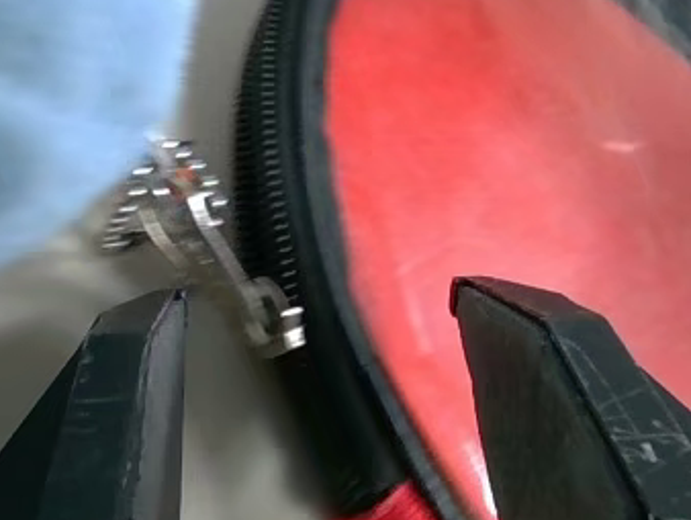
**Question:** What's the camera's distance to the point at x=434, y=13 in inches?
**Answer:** Relative to the camera, the point at x=434, y=13 sits at a depth of 6.9 in.

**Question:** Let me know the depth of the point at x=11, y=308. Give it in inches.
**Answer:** The range from the camera to the point at x=11, y=308 is 3.7 in.

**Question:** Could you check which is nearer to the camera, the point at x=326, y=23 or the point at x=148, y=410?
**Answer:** Between the point at x=326, y=23 and the point at x=148, y=410, the one closer to the camera is the point at x=148, y=410.

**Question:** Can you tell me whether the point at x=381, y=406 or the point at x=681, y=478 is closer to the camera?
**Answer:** Of the point at x=381, y=406 and the point at x=681, y=478, the one in front from the camera's view is the point at x=681, y=478.

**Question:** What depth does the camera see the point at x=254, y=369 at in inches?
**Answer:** Measured from the camera, the point at x=254, y=369 is 4.6 in away.

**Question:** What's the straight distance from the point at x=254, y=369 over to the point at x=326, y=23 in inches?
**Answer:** In the real scene, the point at x=254, y=369 and the point at x=326, y=23 are separated by 2.5 in, point to point.

